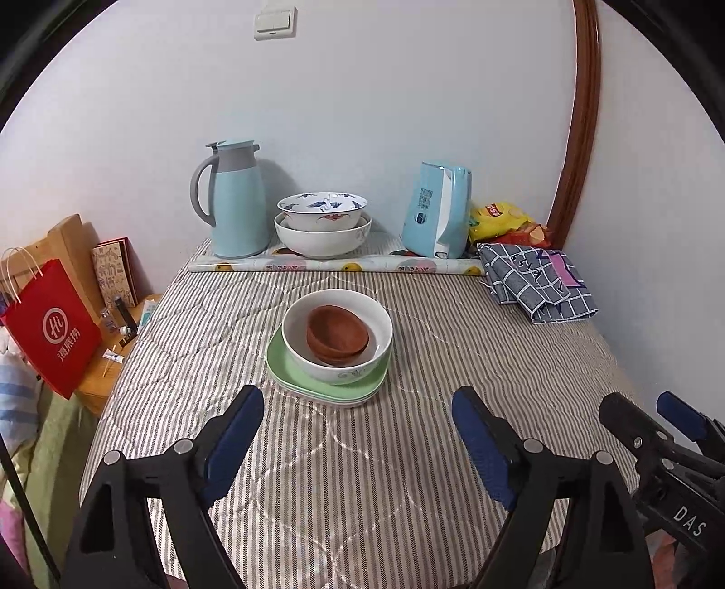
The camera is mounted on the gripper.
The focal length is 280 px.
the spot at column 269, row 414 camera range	294 millimeters
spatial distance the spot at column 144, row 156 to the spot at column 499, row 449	821 millimeters
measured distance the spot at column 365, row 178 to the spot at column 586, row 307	576 millimeters
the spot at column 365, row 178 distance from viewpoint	589 millimeters
